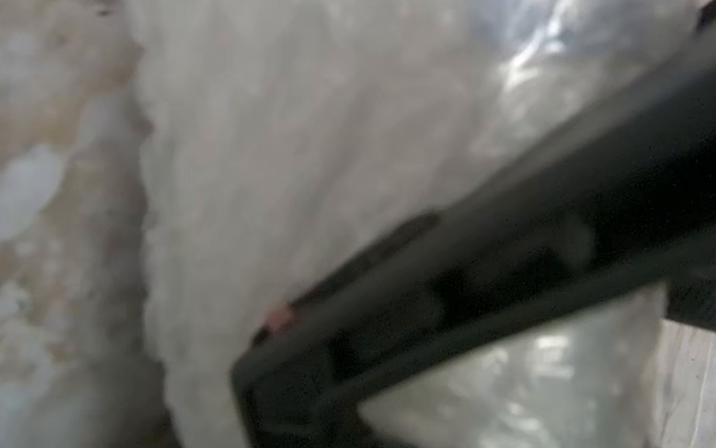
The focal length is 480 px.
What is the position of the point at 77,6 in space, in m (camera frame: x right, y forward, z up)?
(-0.041, 0.076, 0.030)

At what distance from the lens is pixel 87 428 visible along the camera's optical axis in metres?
0.091

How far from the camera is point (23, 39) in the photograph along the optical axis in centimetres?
7.3

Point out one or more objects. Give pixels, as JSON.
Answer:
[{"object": "wrap", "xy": [324, 64]}]

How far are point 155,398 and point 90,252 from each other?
28mm

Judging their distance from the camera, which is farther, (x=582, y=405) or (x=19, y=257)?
(x=19, y=257)

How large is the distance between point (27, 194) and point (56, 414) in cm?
3.3

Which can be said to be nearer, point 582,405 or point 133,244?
point 582,405

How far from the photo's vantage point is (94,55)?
7.9 centimetres

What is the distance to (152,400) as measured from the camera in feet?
0.318

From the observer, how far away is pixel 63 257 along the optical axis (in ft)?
0.273

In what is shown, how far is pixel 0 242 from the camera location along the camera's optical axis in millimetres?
78

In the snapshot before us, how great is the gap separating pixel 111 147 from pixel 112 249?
0.016 meters

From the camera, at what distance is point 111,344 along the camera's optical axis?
0.090 metres

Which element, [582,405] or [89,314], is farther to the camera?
[89,314]

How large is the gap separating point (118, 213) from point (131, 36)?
27 mm

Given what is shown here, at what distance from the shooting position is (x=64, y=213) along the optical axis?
8.2cm

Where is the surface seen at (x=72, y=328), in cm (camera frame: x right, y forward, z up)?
(-4.3, 8.6, -1.4)
